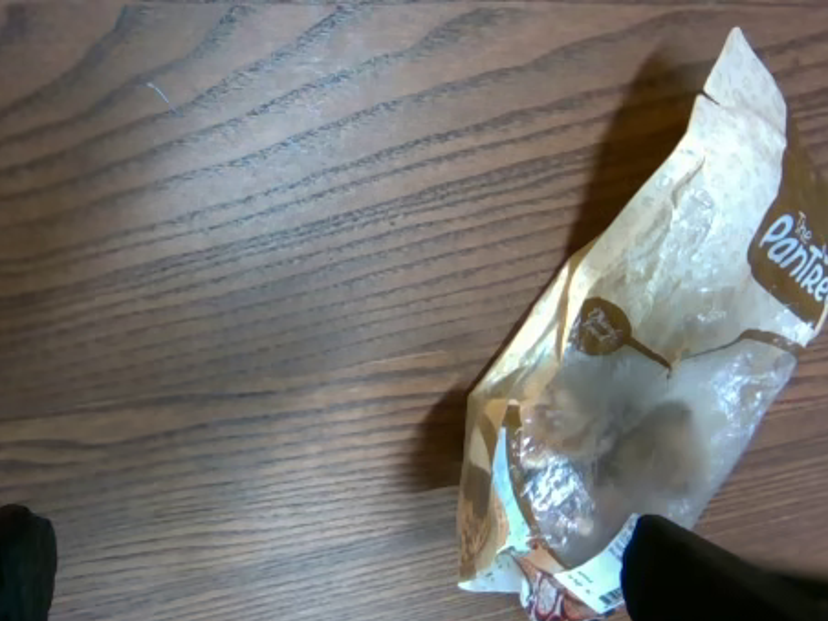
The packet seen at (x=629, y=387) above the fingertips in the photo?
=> Yes
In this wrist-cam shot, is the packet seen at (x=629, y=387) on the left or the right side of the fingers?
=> Right
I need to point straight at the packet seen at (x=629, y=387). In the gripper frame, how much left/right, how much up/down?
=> 11.5 cm to the right; 4.8 cm down
